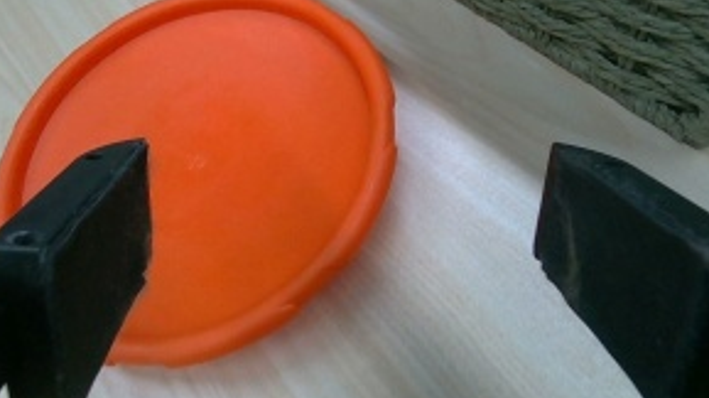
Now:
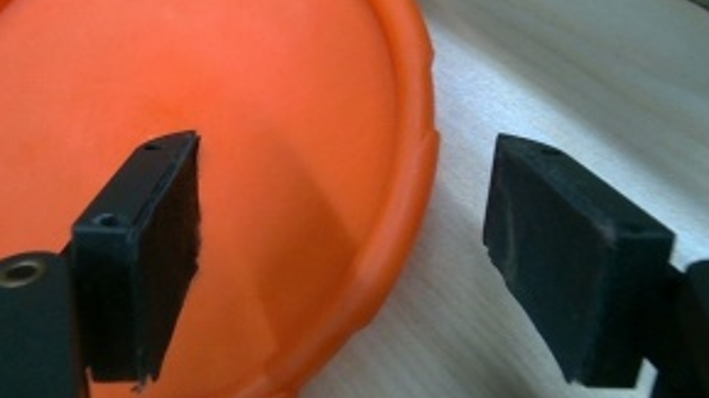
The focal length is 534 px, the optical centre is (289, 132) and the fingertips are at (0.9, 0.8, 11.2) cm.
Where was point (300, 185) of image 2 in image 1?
[301, 187]
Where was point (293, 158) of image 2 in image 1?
[298, 169]
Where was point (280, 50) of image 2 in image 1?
[291, 96]
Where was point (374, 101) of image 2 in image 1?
[354, 128]
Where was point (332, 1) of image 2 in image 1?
[327, 63]
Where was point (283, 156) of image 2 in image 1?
[291, 167]
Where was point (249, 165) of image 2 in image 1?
[265, 175]
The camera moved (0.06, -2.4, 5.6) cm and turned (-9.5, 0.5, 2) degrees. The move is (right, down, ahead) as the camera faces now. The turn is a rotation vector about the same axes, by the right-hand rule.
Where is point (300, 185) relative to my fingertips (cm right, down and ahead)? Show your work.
Match in image 1: (301, 187)
Lens distortion: small
Corrected for the turn = (301, 187) rotated by (9.5, -0.5, -2) degrees = (297, 98)
Parallax in y = 98 − 185 = -87 px
Pixels from centre = 98 − 132 = -34 px
Depth = (focal length × move down − pixels from centre × move ahead) / parallax = (534 × (-2.4) − (-34) × 5.6) / (-87) = (-1281.6 − (-190.4)) / (-87) = -1091.2 / (-87) = 12.5 cm
Right of the camera = (x − centre x) × depth / focal length = (300 − 289) × 12.5 / 534 = 0.3 cm
Down from the camera = (y − centre y) × depth / focal length = (185 − 132) × 12.5 / 534 = 1.2 cm
Offset = (right, down, depth) − fingertips = (0.3, 1.2, 12.5) − (0.9, 0.8, 11.2) = (-0.6, 0.4, 1.3) cm
If I closed now, would that point be between the fingertips? maybe
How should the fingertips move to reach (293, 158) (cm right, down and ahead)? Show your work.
Match in image 1: (298, 169)
Lens distortion: small
Corrected for the turn = (298, 169) rotated by (9.5, -0.5, -2) degrees = (293, 80)
Parallax in y = 80 − 158 = -78 px
Pixels from centre = 80 − 132 = -52 px
Depth = (focal length × move down − pixels from centre × move ahead) / parallax = (534 × (-2.4) − (-52) × 5.6) / (-78) = (-1281.6 − (-291.2)) / (-78) = -990.4 / (-78) = 12.7 cm
Right of the camera = (x − centre x) × depth / focal length = (293 − 289) × 12.7 / 534 = 0.1 cm
Down from the camera = (y − centre y) × depth / focal length = (158 − 132) × 12.7 / 534 = 0.6 cm
Offset = (right, down, depth) − fingertips = (0.1, 0.6, 12.7) − (0.9, 0.8, 11.2) = (-0.8, -0.2, 1.5) cm
If I closed now, would that point be between the fingertips? maybe
